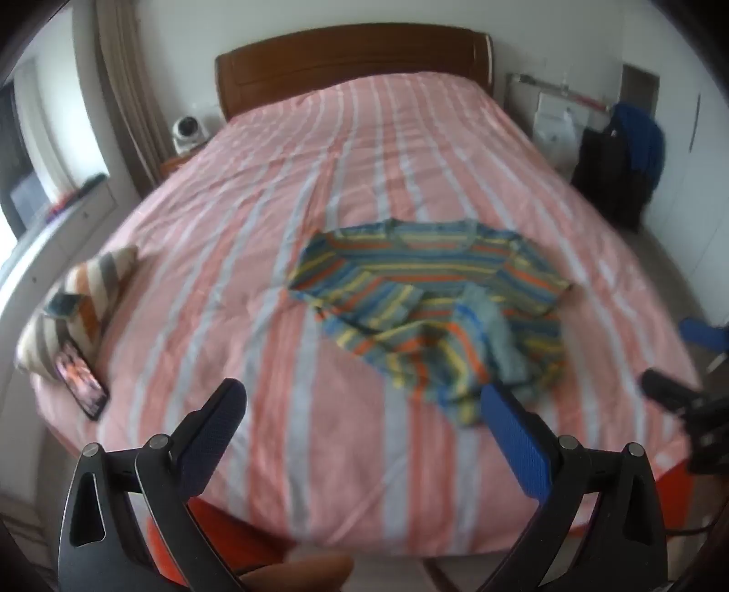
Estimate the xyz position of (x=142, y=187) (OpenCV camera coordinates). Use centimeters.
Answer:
(-169.3, -88.5, 155.3)

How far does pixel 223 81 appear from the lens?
1254 millimetres

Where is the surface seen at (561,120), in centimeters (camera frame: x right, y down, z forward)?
(117.0, -106.1, 107.1)

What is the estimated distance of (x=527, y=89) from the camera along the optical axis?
4.134 ft

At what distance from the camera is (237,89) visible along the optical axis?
4.331 feet

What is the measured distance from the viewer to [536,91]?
1.180 m

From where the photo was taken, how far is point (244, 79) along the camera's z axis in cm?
127.2

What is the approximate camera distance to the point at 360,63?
125.1cm

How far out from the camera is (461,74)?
124.1 cm

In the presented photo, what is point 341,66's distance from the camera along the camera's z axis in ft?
4.154

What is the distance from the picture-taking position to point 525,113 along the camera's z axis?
1.395 m
